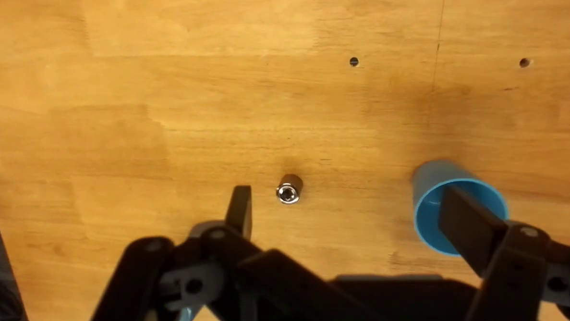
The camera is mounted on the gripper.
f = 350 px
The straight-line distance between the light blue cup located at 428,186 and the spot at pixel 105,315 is 29.2 centimetres.
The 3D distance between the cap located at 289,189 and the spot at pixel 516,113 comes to 24.5 centimetres.
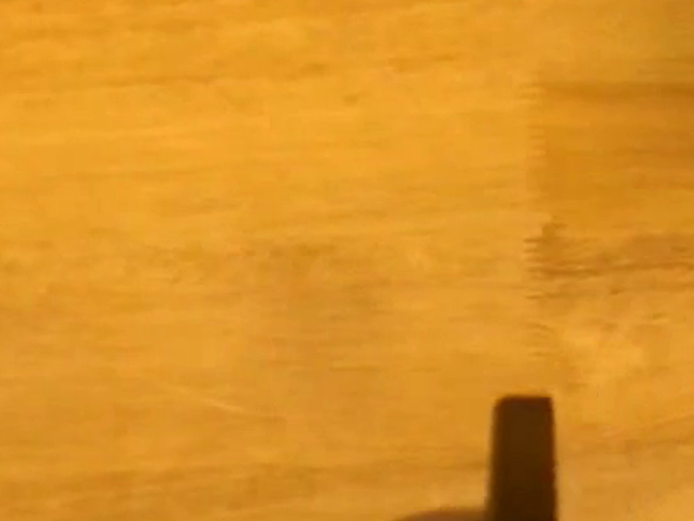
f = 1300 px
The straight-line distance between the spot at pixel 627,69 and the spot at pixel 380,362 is 12.2 centimetres.
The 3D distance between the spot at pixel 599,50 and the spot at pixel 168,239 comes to 14.4 centimetres.
